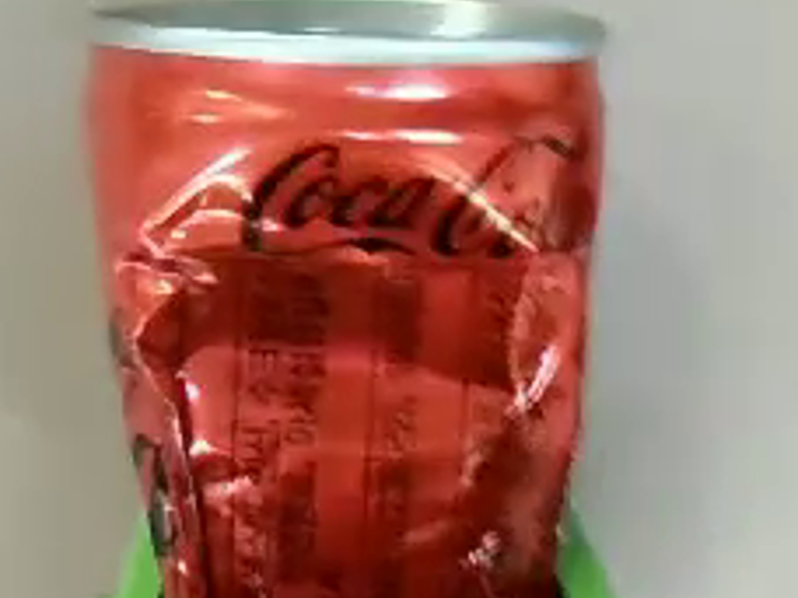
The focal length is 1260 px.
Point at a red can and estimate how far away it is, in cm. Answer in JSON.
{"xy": [344, 183], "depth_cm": 10.8}
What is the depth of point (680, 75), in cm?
14.4
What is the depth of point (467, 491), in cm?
11.6
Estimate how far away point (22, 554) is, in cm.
15.7
